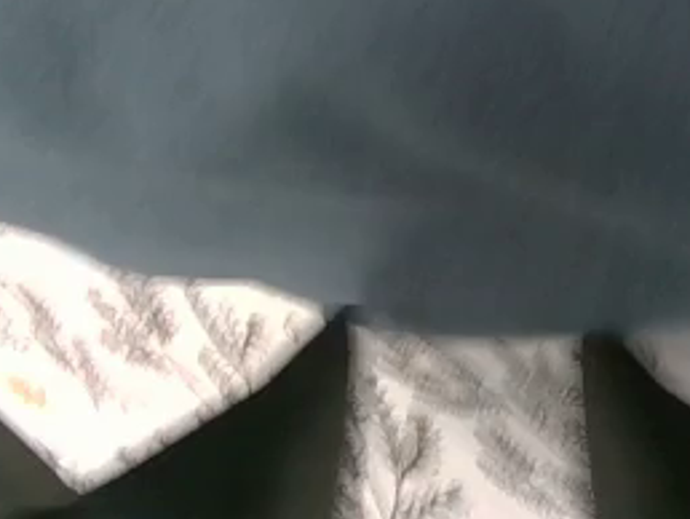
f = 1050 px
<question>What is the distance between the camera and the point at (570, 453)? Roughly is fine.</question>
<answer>Around 17 centimetres</answer>
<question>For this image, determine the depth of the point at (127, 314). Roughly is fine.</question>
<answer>Around 22 centimetres</answer>
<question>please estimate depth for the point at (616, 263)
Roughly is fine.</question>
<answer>Around 12 centimetres</answer>
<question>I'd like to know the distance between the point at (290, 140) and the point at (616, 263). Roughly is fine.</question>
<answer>Around 4 centimetres</answer>
